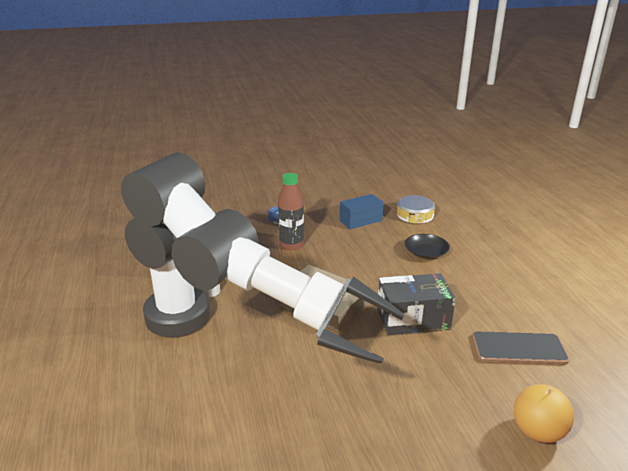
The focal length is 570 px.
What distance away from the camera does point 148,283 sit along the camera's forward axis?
3.593 ft

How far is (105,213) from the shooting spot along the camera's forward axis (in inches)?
53.03

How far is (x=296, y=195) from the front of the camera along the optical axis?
3.764 ft

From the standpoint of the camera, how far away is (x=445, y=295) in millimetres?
945

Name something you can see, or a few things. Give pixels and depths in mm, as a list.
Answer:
- can (415, 209): 1284 mm
- phone (519, 348): 923 mm
- box (417, 304): 937 mm
- block (361, 211): 1270 mm

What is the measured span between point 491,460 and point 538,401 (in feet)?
0.32

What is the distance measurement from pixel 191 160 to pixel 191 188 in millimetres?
47

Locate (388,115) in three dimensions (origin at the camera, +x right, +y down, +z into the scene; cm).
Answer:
(25.6, -41.6, 197.8)

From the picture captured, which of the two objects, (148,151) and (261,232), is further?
(148,151)

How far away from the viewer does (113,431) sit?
788 millimetres

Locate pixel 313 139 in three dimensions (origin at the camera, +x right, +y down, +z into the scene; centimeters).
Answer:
(-0.1, -29.7, 177.2)

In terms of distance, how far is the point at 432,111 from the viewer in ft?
6.59

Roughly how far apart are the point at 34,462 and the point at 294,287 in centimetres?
40.6

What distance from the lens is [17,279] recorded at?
1.11 meters

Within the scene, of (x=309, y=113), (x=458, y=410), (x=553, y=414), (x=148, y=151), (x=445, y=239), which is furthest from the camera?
(x=309, y=113)

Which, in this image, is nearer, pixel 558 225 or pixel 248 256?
pixel 248 256

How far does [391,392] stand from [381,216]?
534 millimetres

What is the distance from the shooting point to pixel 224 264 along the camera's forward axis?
777 mm
